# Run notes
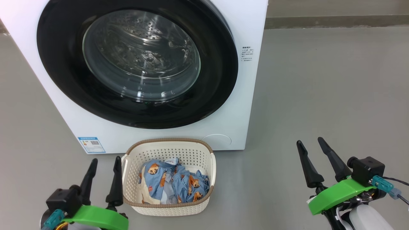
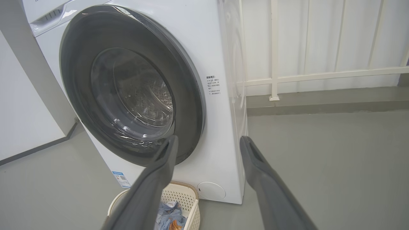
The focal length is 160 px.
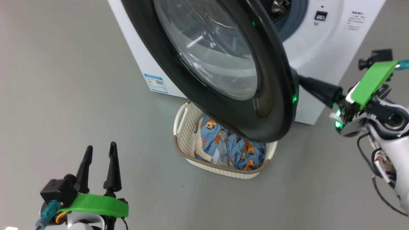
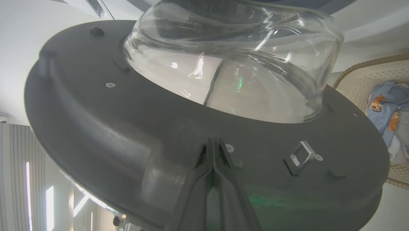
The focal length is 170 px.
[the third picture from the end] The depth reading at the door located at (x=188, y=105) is 15 in.
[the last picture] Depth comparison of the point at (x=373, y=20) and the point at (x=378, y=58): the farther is the point at (x=378, y=58).
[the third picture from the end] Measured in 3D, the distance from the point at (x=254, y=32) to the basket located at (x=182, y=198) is 44 in.
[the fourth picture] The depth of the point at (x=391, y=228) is 14 in.
